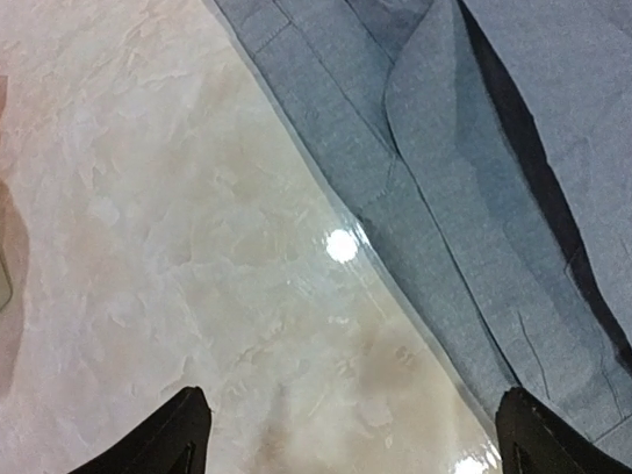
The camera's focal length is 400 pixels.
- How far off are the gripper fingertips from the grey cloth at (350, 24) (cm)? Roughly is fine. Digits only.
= 20
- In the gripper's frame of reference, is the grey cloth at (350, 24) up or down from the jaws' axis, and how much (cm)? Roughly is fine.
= up by 10
